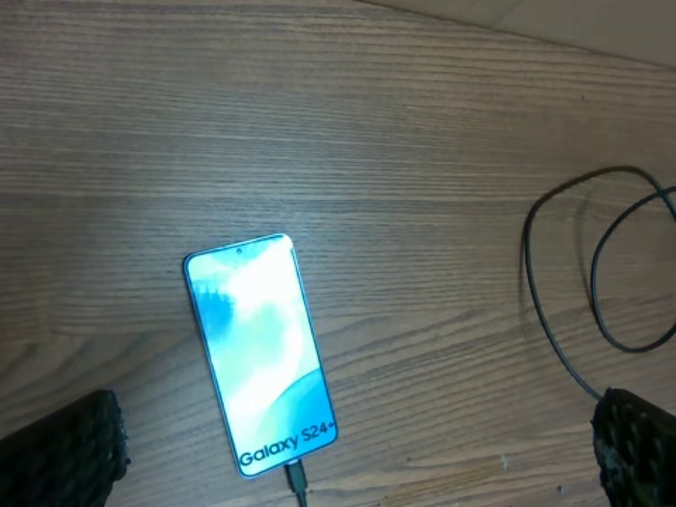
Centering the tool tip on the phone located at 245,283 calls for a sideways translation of 0.068 meters left.
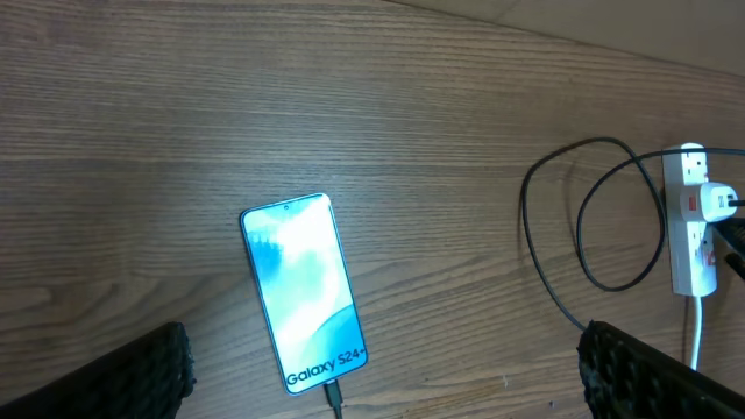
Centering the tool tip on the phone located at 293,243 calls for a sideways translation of 0.066 meters left.
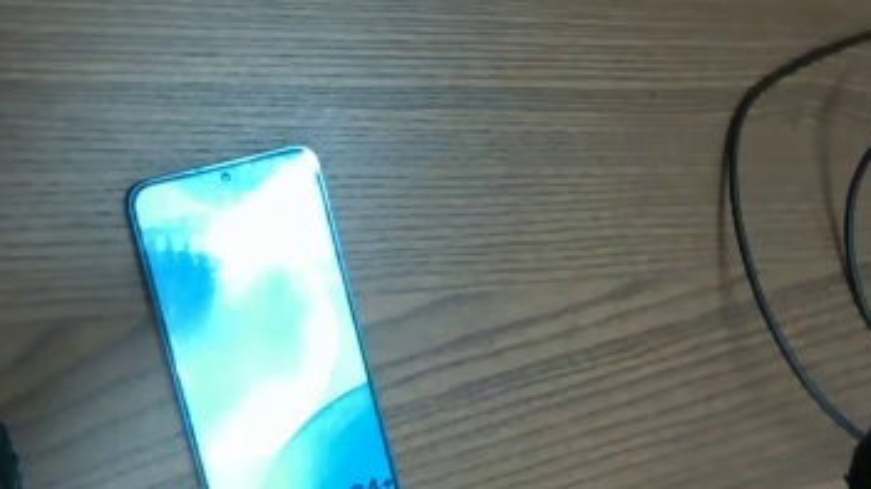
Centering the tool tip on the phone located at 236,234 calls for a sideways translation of 0.068 meters left.
